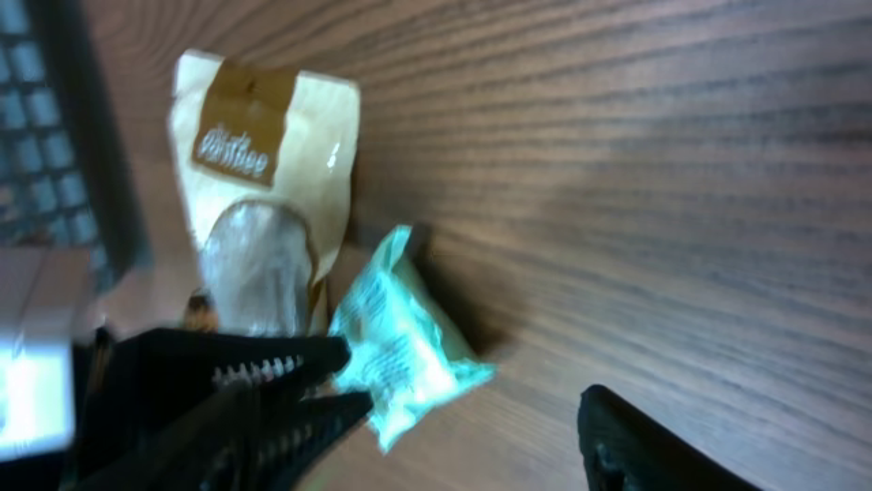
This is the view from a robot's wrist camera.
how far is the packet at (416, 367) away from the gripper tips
Close to 0.099 m.
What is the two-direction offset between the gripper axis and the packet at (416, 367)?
It's 0.007 m to the left and 0.057 m down in the gripper's frame.
